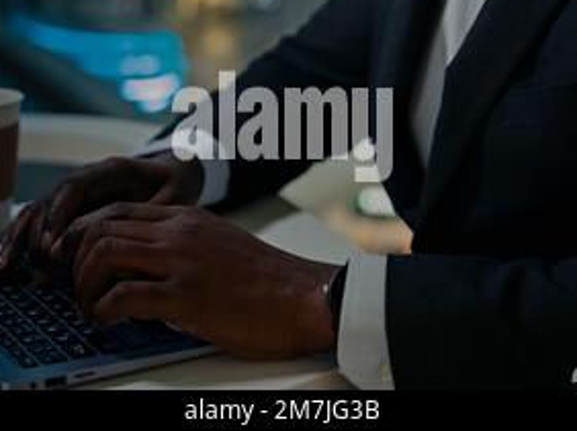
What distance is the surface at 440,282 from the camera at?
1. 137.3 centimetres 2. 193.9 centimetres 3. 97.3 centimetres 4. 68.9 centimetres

3

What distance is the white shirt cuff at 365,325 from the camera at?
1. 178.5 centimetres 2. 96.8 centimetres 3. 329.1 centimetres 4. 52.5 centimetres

2

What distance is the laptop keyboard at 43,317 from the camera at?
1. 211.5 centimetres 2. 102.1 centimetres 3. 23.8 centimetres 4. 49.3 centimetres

2

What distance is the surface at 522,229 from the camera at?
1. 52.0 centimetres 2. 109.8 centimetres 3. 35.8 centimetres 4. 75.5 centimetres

2

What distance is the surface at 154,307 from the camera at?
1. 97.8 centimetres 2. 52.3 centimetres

1

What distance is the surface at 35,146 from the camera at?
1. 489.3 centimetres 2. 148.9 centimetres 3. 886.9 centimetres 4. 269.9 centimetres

2

